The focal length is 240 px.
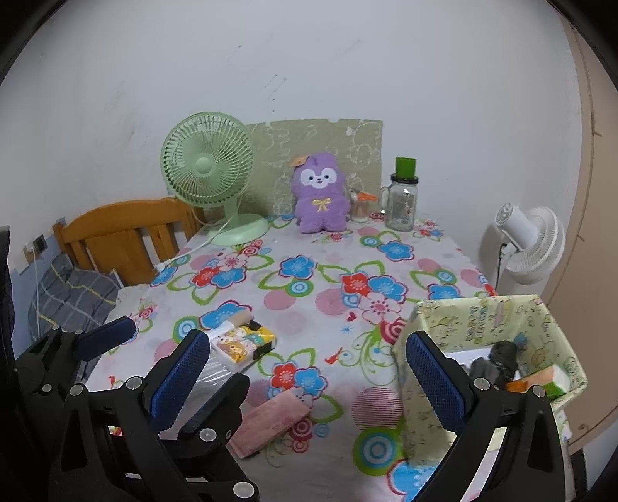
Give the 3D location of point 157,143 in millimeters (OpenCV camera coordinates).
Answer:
(-487, -394, 584)

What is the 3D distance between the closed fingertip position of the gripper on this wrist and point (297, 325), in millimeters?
221

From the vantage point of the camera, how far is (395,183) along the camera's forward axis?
21.29 inches

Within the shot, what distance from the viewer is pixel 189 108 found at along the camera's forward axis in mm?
536

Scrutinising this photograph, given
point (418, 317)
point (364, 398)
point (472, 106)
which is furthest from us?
point (472, 106)

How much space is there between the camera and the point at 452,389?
0.213 feet

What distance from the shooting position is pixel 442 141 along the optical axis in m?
0.573

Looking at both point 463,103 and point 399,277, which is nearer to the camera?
point 399,277

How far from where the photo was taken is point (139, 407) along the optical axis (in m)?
0.053

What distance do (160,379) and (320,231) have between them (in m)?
0.557

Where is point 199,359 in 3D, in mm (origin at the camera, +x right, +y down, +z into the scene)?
(-51, 45, 98)

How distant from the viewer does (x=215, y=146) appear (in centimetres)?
41.3

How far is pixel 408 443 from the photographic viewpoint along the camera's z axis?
0.175 metres

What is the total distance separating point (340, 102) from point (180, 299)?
626mm

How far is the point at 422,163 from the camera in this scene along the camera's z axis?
61.9cm

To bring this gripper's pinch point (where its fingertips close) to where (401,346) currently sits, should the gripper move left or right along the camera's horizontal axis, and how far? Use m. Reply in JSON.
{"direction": "right", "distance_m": 0.107}

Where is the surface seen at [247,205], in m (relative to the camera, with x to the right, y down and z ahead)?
(-0.189, -0.186, 0.715)

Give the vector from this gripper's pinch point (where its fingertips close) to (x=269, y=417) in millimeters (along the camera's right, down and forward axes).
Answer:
(-42, 127, 85)

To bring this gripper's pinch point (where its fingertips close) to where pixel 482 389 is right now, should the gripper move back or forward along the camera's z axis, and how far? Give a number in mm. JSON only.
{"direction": "back", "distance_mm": 70}

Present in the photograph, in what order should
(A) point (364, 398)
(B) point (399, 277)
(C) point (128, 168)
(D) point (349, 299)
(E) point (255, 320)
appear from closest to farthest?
(A) point (364, 398) < (E) point (255, 320) < (D) point (349, 299) < (B) point (399, 277) < (C) point (128, 168)

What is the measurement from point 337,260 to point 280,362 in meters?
0.258

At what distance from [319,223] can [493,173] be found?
2.163 feet

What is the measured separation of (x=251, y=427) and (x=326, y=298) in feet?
0.781

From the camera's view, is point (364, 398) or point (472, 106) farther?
point (472, 106)

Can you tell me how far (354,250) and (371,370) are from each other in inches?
11.64

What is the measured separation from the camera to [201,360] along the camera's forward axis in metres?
0.100

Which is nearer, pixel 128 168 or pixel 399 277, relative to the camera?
pixel 399 277
